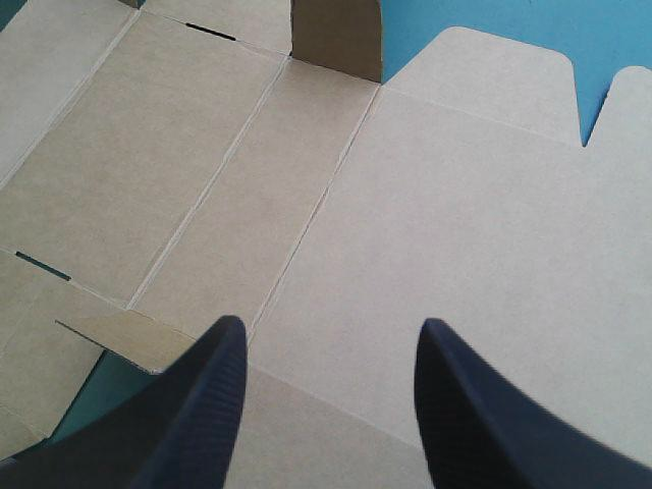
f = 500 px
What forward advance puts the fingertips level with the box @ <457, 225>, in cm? 28 cm
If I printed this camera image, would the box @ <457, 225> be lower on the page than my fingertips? no
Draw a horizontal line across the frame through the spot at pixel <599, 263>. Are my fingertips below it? yes
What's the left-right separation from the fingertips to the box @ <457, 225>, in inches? 4 in to the right
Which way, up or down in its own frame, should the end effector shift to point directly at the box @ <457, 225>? down
